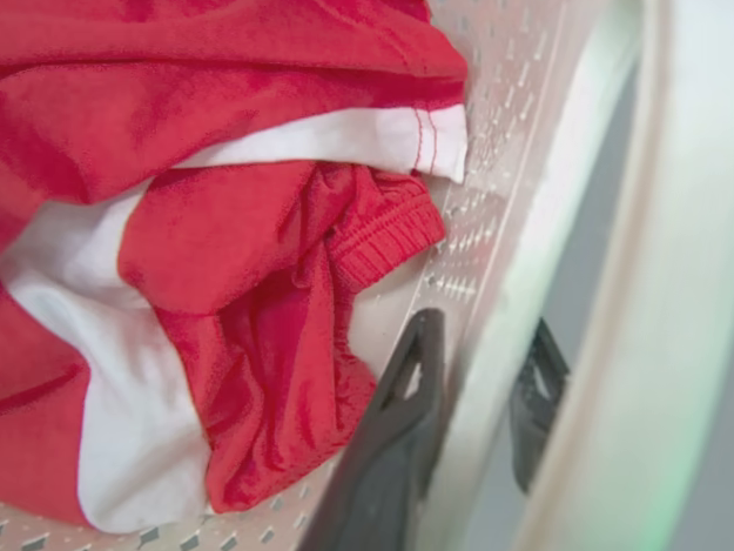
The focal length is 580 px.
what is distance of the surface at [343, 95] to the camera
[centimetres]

19.8

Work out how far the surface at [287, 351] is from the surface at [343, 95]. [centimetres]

9.0

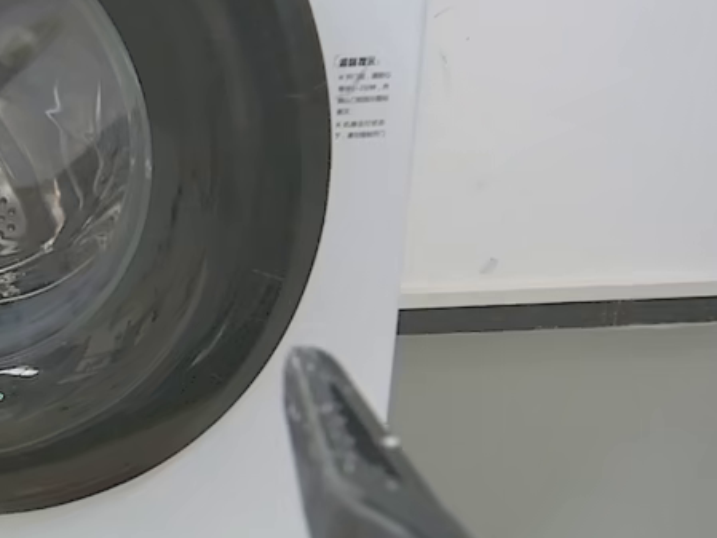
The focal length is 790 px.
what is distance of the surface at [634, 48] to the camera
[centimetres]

112.9

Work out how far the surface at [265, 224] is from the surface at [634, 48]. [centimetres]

82.1

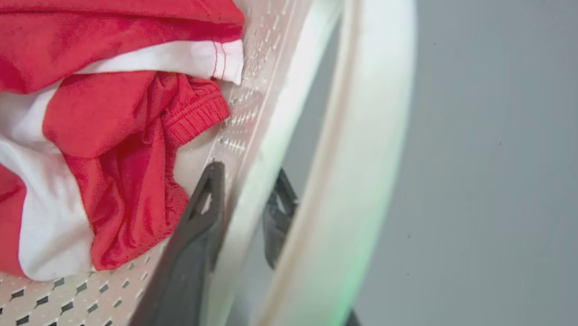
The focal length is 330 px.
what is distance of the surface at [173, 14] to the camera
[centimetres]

17.2

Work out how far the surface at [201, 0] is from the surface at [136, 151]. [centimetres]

9.7

